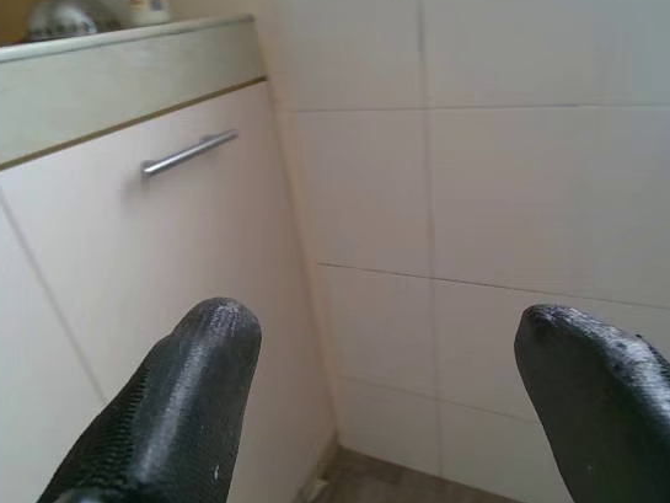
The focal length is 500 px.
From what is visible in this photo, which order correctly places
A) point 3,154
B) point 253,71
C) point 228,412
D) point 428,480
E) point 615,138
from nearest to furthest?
point 228,412 < point 3,154 < point 615,138 < point 253,71 < point 428,480

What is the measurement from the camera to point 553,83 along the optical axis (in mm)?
503

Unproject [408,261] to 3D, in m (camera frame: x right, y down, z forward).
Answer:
(0.107, 0.015, 0.713)

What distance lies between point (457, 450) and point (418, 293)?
1.067 ft

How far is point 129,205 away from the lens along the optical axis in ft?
1.708

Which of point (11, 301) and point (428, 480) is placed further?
point (428, 480)

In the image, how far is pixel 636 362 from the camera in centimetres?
6.6

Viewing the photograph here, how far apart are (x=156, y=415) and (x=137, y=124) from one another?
512mm

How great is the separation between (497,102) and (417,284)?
0.289 meters

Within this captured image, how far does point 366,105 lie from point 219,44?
7.31 inches

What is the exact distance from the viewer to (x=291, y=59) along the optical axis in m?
0.633

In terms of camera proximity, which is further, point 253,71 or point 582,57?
point 253,71

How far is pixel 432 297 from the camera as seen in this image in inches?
28.59

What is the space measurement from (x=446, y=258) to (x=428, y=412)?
0.314 m

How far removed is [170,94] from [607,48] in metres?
0.445

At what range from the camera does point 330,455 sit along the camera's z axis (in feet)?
3.132

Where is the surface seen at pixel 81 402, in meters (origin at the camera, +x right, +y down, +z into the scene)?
(-0.249, 0.150, 0.496)

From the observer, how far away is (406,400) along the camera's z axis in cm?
85.1

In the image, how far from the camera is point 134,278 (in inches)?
21.01

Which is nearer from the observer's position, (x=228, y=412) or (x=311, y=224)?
(x=228, y=412)

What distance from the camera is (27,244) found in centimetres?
44.3

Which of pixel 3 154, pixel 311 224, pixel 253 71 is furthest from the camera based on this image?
pixel 311 224

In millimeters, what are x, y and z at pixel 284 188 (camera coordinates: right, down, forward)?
(-73, -91, 744)
